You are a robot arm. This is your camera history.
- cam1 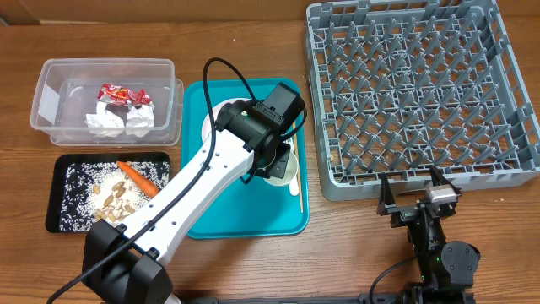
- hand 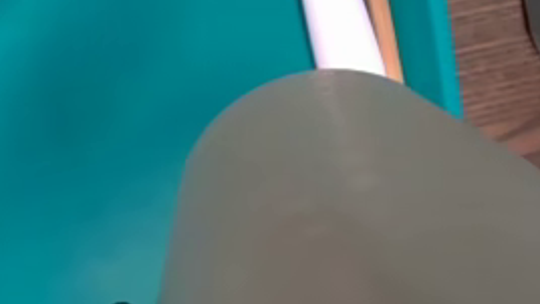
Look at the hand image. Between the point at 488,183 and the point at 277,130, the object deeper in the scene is the point at 277,130.
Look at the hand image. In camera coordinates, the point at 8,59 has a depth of twenty-two centimetres.
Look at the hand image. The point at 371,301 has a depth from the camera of seven centimetres.
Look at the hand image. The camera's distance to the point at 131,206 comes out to twenty-four centimetres.
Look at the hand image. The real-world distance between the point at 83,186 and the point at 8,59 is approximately five centimetres.
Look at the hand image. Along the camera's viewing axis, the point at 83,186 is twenty-four centimetres out.
